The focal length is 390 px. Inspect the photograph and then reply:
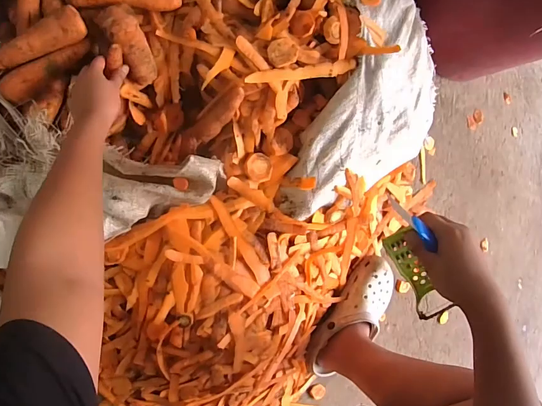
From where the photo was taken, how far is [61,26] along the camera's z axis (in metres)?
0.425

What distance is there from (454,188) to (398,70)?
1.361 ft

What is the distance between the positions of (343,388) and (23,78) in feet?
2.680

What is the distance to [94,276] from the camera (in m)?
0.285

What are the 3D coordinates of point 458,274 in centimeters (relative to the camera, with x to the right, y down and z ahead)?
(17.9, 6.9, 33.7)

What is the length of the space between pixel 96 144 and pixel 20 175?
0.166m

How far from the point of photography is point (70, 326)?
0.757 ft

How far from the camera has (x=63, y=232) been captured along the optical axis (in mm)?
276

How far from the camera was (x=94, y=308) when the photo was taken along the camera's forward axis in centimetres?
26.5

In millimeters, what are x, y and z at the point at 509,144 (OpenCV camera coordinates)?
(695, -153, 969)

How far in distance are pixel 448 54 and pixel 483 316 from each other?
0.671 metres

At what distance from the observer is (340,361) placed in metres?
0.622

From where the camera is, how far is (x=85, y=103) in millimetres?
410

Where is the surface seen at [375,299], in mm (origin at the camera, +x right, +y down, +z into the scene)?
(201, 183, 711)

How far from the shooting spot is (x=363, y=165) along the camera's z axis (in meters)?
0.603

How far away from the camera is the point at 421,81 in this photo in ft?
2.004
